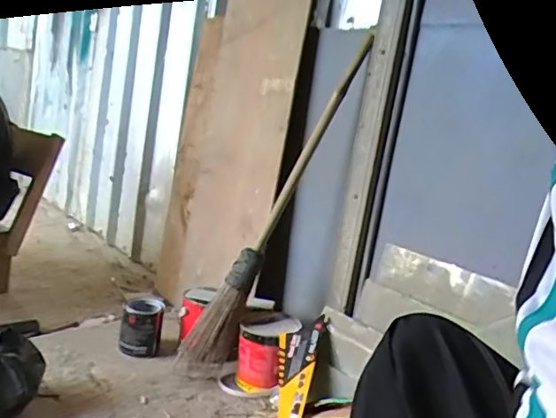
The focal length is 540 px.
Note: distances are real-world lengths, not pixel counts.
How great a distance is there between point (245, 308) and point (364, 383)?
0.775 meters

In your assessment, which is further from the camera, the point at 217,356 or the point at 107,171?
the point at 107,171

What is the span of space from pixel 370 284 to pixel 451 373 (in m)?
0.793

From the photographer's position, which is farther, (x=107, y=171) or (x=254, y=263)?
(x=107, y=171)

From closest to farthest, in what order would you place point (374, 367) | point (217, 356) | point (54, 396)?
point (374, 367) < point (54, 396) < point (217, 356)

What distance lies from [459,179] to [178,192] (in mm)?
979

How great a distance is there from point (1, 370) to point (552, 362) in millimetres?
1042

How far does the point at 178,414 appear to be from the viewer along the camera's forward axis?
45.28 inches

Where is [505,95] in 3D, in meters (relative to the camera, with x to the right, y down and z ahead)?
(0.505, -0.252, 1.195)

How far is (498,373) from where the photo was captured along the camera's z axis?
507mm

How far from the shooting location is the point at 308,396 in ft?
3.637

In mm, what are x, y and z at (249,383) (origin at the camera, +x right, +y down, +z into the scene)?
(-66, 404, 1245)

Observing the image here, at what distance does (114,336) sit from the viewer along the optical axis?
4.740 ft

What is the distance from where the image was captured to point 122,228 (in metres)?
2.501

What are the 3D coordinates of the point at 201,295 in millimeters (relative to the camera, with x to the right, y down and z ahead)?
(-201, 227, 1419)

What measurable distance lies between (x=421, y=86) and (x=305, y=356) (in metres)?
0.667

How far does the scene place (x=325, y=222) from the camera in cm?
141.1

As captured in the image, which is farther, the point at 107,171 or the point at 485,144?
the point at 107,171

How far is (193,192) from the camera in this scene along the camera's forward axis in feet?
5.931

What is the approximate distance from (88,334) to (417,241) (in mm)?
894

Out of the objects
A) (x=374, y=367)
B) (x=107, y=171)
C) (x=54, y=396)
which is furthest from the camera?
(x=107, y=171)

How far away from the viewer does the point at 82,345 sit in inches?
54.46

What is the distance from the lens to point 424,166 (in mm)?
1246
